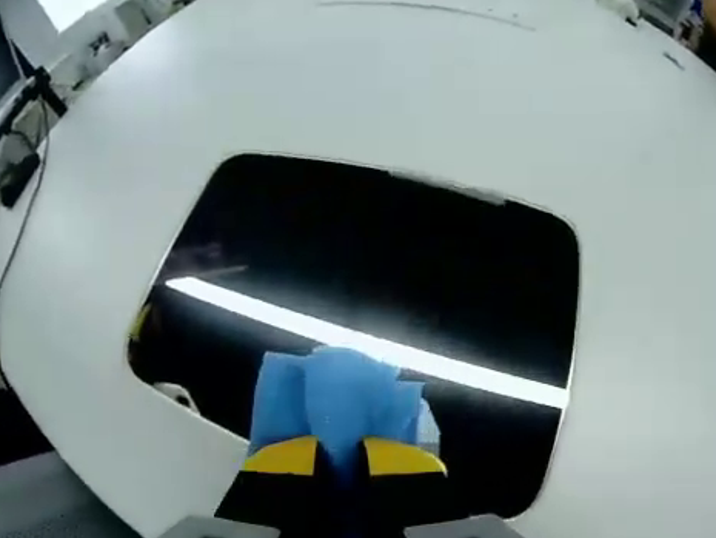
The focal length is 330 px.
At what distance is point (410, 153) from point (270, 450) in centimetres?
17.7

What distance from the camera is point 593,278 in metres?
0.15

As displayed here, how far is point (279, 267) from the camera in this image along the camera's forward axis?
0.16 meters

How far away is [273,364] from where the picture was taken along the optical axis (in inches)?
4.87

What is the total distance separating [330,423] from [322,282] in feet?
0.23

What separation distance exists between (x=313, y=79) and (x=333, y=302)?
0.673ft

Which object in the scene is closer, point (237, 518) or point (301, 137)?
point (237, 518)

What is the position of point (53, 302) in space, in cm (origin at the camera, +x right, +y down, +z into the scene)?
(-24.9, 2.2, 17.8)

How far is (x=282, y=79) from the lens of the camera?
0.25 metres

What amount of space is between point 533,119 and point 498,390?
197 mm

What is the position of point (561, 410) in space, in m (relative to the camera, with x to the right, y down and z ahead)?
(0.094, 0.061, 0.116)

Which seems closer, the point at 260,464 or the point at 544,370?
the point at 260,464

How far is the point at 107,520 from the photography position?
0.344 ft

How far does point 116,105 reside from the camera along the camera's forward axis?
308mm

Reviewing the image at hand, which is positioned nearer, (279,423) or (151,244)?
(279,423)

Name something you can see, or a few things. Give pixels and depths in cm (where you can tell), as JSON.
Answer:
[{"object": "blue cleaning cloth", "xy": [330, 395], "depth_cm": 10.8}, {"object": "white table", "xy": [430, 87], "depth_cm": 22.5}, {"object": "dark rectangular mirror", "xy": [399, 272]}]

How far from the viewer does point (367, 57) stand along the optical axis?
254 millimetres

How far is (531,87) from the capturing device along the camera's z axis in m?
0.22
